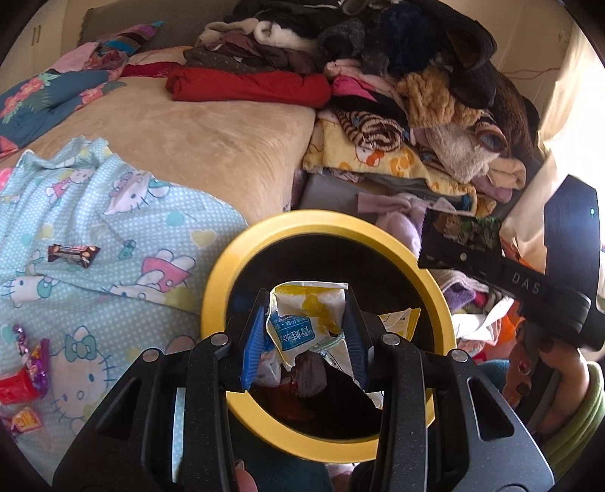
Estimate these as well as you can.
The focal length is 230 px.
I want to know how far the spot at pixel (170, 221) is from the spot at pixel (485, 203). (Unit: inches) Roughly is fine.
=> 40 inches
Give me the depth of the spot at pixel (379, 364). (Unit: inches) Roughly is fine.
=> 3 inches
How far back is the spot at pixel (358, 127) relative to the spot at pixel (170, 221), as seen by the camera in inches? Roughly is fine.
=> 16 inches
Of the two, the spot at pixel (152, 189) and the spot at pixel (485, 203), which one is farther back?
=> The spot at pixel (485, 203)
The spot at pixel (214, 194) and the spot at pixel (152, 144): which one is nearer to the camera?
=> The spot at pixel (214, 194)
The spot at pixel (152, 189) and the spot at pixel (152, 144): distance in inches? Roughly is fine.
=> 8 inches
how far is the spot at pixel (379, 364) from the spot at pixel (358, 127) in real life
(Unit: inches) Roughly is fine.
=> 28 inches
